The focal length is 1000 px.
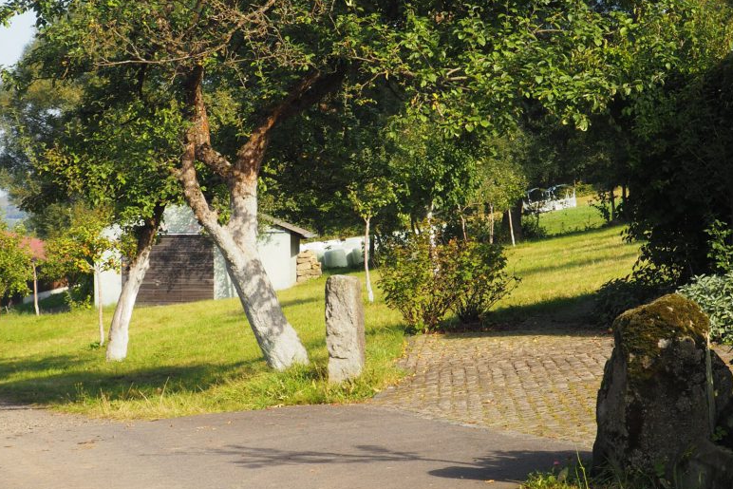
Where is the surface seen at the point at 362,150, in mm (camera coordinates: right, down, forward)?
(-72, -1585, 16880)

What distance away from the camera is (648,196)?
16.0 meters

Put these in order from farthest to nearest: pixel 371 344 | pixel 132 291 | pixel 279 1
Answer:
pixel 132 291 → pixel 371 344 → pixel 279 1

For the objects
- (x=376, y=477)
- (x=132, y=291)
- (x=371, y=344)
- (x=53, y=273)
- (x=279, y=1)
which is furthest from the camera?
(x=53, y=273)

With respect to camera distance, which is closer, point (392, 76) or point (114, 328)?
point (392, 76)

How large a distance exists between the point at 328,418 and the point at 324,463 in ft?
8.77

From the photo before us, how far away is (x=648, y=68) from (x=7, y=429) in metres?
10.5

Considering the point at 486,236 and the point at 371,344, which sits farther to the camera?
the point at 486,236

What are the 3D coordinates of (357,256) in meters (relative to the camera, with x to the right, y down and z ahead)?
(-0.48, 0.65, 53.00)

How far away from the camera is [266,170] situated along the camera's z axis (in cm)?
1744

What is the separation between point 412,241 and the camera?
1930 centimetres

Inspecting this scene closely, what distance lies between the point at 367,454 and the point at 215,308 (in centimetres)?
2940

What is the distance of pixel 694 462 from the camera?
6038 mm

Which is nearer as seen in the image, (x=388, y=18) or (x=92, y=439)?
(x=92, y=439)

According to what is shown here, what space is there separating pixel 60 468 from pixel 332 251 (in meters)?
44.7

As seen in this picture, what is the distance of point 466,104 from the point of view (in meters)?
12.7

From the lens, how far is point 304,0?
1422 cm

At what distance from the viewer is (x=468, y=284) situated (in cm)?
1873

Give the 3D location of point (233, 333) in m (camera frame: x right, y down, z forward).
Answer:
(-3.71, 2.48, 27.76)

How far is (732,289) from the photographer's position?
13419 mm

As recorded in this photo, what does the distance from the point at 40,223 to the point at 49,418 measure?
153ft

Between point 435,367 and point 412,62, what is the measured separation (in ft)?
14.1

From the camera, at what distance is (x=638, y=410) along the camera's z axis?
6.36 m
